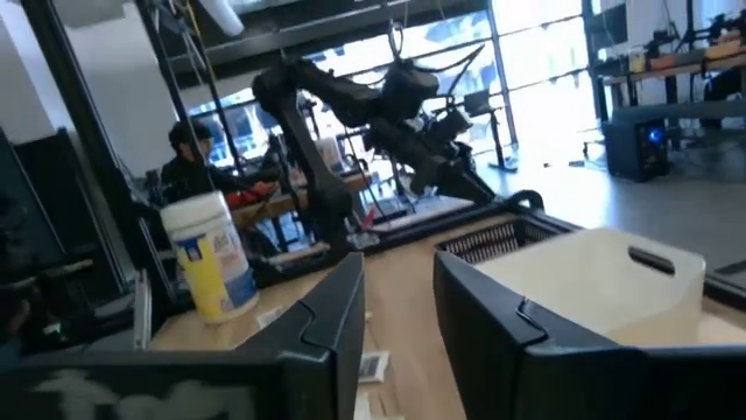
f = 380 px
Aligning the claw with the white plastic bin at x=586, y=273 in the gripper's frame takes 10 inches right and 7 inches down.
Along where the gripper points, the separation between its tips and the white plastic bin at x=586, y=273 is 12 inches.
